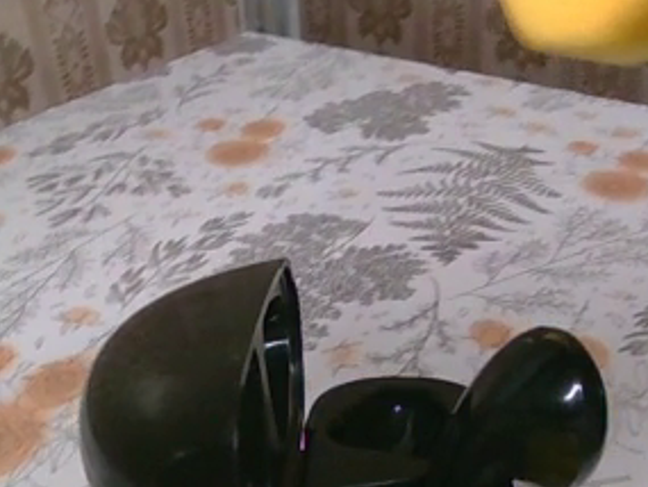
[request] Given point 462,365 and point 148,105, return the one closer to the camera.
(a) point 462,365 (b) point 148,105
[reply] (a) point 462,365
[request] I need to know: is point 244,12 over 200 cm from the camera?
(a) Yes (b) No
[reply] (b) No
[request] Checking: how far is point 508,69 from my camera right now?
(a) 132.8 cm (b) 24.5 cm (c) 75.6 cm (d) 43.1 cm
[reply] (c) 75.6 cm
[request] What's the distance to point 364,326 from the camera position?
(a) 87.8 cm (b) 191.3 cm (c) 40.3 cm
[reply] (c) 40.3 cm
